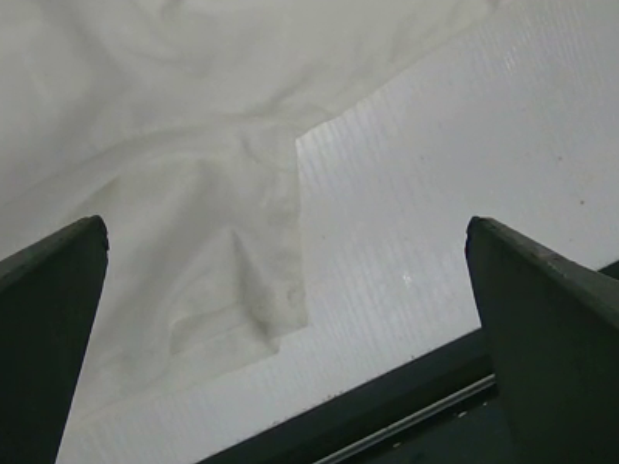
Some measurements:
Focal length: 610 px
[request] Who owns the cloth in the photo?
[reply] I can't tell who owns the cloth from a photo.
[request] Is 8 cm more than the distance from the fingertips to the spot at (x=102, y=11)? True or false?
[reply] False.
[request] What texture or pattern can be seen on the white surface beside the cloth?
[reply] Fine parallel lines or ridges
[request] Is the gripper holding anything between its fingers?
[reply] No, the gripper's fingers are open and not gripping anything.
